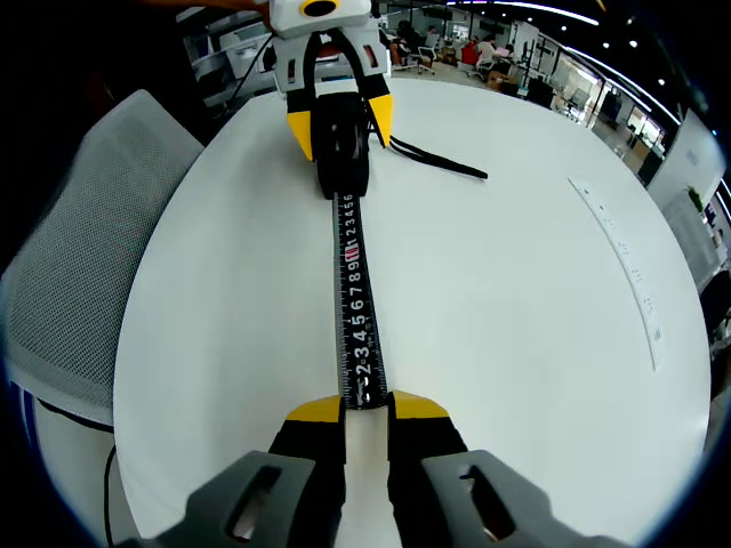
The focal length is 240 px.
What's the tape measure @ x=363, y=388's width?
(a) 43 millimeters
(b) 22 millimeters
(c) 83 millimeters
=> (b)
